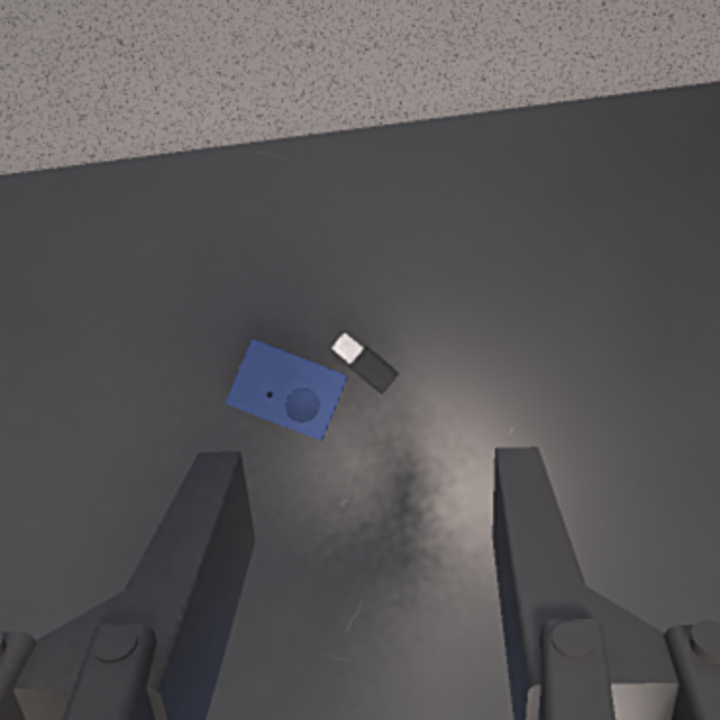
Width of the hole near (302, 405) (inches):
0.8
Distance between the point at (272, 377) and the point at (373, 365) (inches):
2.4
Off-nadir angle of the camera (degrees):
8
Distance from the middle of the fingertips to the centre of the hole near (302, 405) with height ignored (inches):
2.6
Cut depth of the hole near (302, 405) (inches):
0.2
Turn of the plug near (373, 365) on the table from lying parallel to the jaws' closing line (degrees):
40
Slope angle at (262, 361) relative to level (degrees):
0
